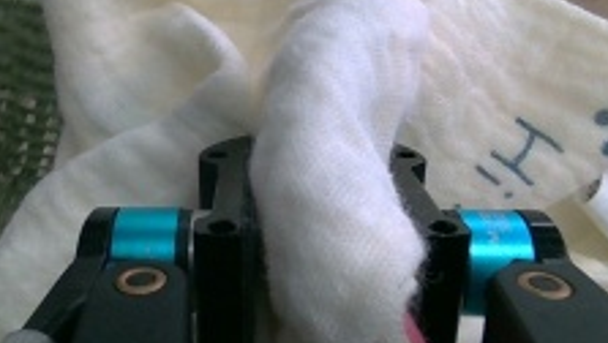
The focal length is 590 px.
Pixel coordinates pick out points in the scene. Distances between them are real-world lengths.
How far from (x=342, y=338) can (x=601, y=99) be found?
0.101 m

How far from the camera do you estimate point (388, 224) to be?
80 mm

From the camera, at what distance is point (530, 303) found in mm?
70

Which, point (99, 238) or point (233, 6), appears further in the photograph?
point (233, 6)

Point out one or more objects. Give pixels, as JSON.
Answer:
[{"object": "cloth", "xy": [353, 91]}]

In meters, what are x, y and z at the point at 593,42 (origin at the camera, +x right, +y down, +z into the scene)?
(0.068, -0.031, 0.147)

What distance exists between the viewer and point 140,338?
60 millimetres

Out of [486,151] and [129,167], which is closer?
[129,167]

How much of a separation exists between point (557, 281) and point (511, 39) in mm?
92

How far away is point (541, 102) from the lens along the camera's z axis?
0.148 metres

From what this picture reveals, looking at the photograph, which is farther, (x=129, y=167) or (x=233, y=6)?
(x=233, y=6)

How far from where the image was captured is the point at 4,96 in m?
0.275

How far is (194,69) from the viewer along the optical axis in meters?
0.138

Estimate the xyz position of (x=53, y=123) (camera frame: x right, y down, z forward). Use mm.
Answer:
(-128, -24, 291)

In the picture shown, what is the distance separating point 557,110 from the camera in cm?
14.7

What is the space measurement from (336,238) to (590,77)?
0.320 ft

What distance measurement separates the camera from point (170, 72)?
0.461 feet

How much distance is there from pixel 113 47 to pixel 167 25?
1.5cm
